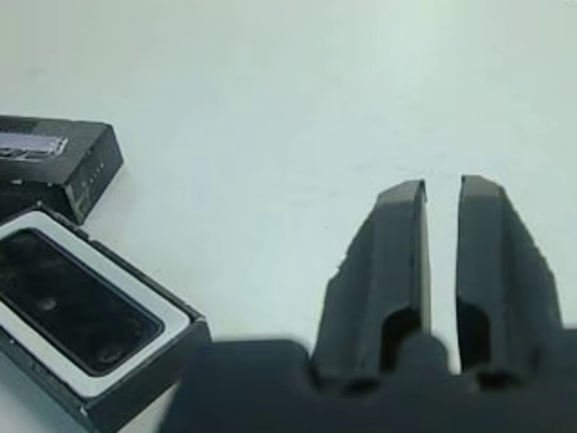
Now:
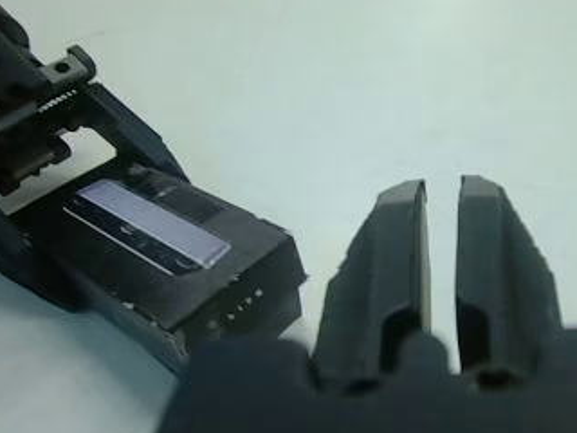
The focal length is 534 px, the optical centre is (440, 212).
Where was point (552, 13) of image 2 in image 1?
[503, 52]
